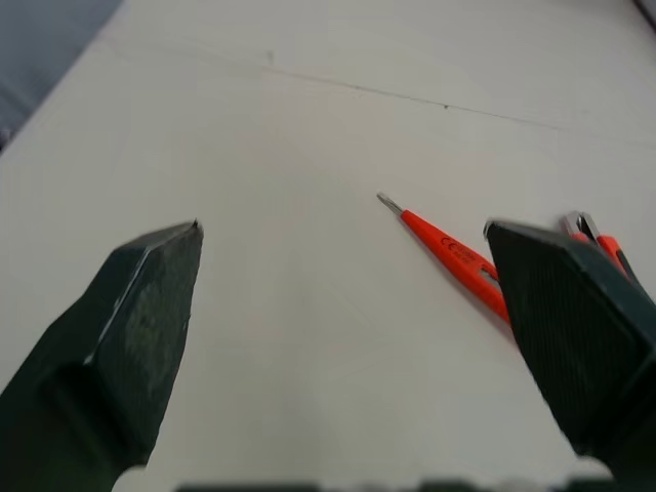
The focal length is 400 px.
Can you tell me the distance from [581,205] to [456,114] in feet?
0.342

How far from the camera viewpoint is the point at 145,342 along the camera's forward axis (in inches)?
2.60

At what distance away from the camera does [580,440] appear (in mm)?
67

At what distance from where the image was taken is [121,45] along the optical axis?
296mm

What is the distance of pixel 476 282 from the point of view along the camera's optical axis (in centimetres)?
20.1

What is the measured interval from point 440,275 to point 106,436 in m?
0.176

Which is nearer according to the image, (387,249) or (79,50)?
(387,249)

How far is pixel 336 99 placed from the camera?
0.286m

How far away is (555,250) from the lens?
72 millimetres

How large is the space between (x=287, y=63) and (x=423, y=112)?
109mm

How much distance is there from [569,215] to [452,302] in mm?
105

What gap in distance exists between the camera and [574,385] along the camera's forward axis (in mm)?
68

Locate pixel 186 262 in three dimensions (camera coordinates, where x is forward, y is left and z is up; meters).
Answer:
(0.088, 0.031, -0.004)

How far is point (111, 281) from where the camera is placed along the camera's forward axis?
6.4 cm

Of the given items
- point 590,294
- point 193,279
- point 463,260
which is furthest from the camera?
point 463,260

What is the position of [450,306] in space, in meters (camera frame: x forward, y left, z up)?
(0.200, -0.060, -0.031)

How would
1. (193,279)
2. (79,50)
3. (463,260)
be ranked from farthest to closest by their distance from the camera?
(79,50)
(463,260)
(193,279)

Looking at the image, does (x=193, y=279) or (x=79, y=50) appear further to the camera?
(x=79, y=50)

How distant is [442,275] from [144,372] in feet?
0.559

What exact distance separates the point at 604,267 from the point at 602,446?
0.093ft

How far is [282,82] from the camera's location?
0.953 feet

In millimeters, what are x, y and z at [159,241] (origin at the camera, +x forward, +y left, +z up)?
(75, 31, 1)

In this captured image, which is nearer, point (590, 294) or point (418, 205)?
point (590, 294)
